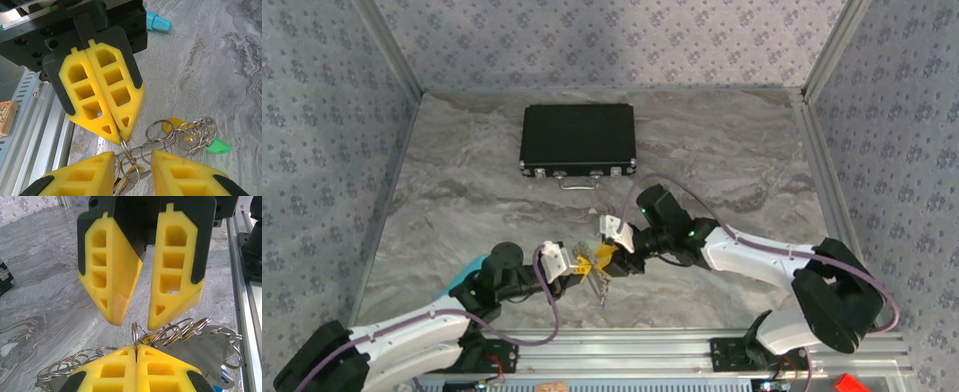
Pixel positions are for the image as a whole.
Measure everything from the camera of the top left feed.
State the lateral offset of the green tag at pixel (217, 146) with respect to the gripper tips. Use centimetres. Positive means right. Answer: 9.9
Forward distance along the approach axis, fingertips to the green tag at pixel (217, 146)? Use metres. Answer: 0.073
